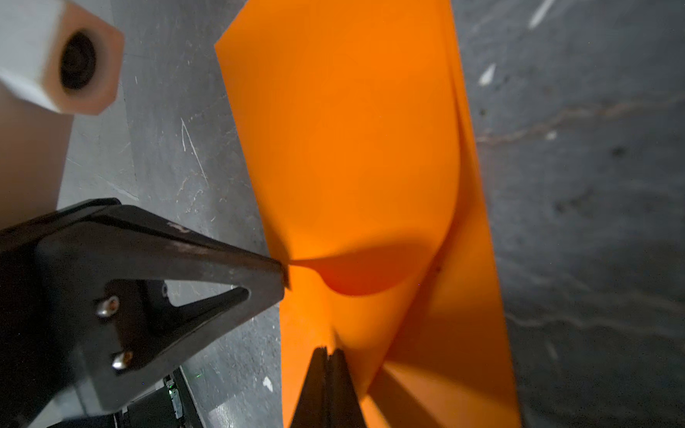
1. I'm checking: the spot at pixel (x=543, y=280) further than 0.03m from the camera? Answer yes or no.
Yes
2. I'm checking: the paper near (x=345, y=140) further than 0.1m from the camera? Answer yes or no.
No
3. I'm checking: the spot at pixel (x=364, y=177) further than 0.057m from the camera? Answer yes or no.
Yes
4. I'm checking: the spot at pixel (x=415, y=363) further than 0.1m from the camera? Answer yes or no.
No
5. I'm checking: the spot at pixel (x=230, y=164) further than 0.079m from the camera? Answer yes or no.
Yes
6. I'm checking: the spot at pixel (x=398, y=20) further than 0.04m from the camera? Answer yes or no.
Yes
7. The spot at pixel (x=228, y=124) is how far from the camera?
About 0.142m
